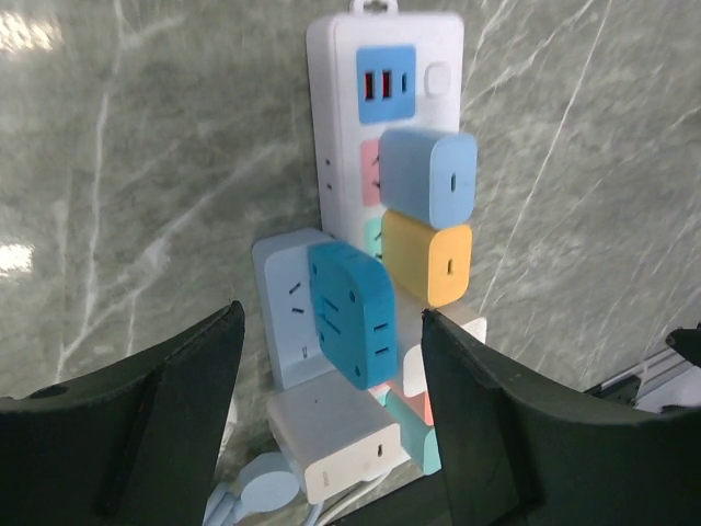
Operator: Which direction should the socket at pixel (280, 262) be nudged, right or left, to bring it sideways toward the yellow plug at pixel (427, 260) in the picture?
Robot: right
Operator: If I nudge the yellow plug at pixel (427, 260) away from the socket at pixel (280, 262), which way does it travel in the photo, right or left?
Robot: right
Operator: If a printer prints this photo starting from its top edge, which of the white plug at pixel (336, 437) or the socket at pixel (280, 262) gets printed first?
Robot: the socket
